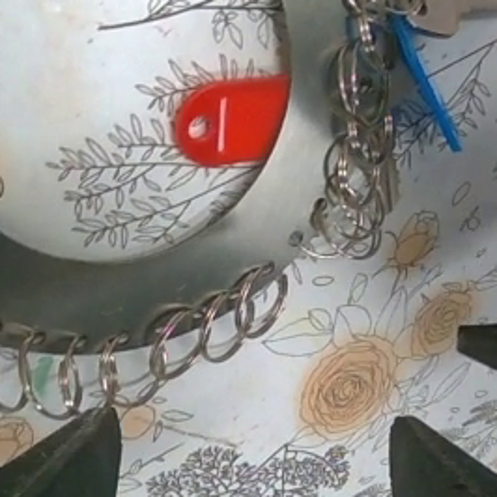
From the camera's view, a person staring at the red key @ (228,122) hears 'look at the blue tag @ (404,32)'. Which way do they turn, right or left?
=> right
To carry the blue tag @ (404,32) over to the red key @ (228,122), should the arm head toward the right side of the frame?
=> no
